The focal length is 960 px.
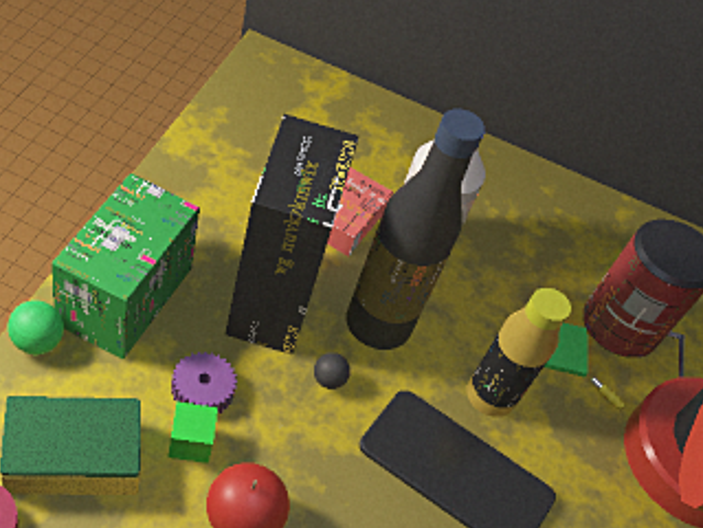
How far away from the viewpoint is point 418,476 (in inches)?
29.57

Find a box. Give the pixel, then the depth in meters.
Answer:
[124,265], 0.726 meters

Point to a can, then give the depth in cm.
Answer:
[651, 287], 81.6 cm

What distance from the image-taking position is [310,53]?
3.487 ft

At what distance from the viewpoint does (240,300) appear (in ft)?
2.510

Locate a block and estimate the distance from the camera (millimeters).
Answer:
(192, 432), 704 millimeters

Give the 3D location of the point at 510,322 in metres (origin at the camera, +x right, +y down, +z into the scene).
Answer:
(0.122, 0.045, 0.753)

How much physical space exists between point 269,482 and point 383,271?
19.4cm

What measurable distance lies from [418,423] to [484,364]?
2.83 inches

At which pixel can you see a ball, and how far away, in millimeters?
[36,326], 722 millimeters

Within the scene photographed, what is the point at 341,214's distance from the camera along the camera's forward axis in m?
0.883

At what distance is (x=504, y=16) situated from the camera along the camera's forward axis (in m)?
0.952

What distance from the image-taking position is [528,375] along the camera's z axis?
765 millimetres

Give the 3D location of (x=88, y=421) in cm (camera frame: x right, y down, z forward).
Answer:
(-19.1, 11.4, 68.6)

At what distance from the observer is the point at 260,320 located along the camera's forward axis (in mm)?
779

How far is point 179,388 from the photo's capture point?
0.742 metres
